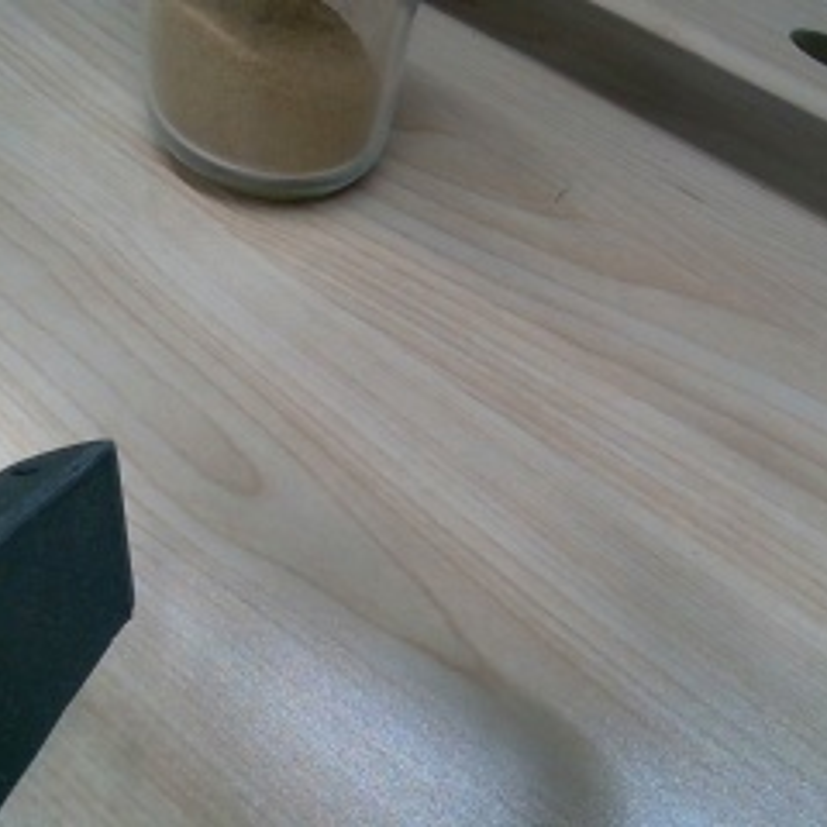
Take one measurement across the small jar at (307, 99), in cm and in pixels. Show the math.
Physical span ≈ 3.5 cm
Opposite edges: (153, 99), (397, 99)
Span in pixels = 397 − 153 = 244 px
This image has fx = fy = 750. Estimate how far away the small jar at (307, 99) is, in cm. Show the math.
Distance = focal length × physical span ÷ span in pixels = 750 × 3.5 ÷ 244 = 10.8 cm
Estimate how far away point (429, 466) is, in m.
0.089
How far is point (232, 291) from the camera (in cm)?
9.9
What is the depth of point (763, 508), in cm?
9.7
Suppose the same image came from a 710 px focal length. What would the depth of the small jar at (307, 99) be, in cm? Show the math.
Distance = focal length × physical span ÷ span in pixels = 710 × 3.5 ÷ 244 = 10.2 cm
